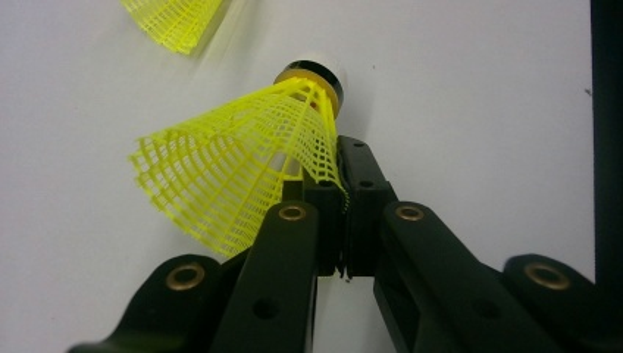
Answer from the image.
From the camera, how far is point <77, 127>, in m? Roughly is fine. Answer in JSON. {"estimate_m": 0.15}
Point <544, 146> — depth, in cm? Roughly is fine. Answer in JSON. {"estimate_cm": 13}
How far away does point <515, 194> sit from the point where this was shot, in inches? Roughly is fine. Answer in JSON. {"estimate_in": 5}
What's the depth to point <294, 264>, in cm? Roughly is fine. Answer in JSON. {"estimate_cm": 6}
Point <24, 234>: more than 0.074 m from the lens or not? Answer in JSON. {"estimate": true}
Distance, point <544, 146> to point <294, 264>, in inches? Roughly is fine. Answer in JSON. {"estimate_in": 5}
